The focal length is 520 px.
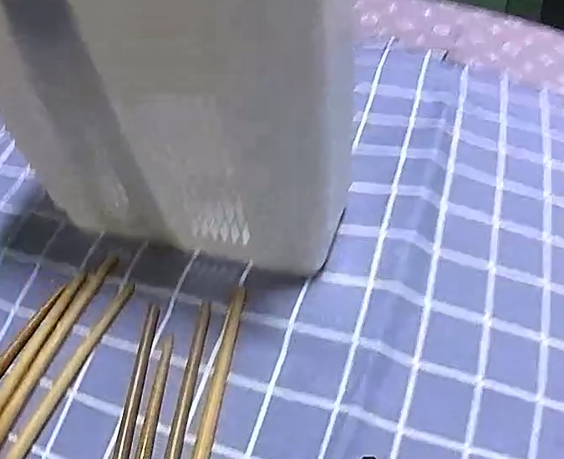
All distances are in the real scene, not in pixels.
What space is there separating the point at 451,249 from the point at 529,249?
0.039 metres

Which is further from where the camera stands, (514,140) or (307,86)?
(514,140)

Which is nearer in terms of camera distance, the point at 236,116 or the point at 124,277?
the point at 236,116

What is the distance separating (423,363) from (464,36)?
0.256m

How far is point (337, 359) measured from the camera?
0.191m

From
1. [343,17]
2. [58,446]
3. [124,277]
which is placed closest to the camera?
[343,17]

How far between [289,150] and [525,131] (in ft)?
0.586

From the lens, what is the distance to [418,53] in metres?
0.323

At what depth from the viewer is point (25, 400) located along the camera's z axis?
190 mm

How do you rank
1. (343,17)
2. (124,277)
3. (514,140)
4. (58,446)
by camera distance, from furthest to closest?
(514,140)
(124,277)
(58,446)
(343,17)

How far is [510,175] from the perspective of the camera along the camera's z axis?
24.9cm

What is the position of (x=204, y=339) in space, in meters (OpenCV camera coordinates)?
(-0.031, 0.044, 0.202)

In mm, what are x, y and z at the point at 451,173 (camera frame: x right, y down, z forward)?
(85, -31, 251)

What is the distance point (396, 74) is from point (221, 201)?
0.562 ft

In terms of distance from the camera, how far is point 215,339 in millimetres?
202

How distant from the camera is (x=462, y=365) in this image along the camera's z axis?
18.7 centimetres

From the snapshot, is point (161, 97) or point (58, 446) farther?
point (58, 446)

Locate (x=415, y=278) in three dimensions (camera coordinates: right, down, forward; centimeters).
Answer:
(5.6, 1.9, 21.2)

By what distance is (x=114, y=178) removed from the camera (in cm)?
20.0

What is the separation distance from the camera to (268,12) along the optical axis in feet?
0.395

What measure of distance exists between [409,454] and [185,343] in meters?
0.098

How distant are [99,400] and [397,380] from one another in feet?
0.389

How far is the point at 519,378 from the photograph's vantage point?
181 mm
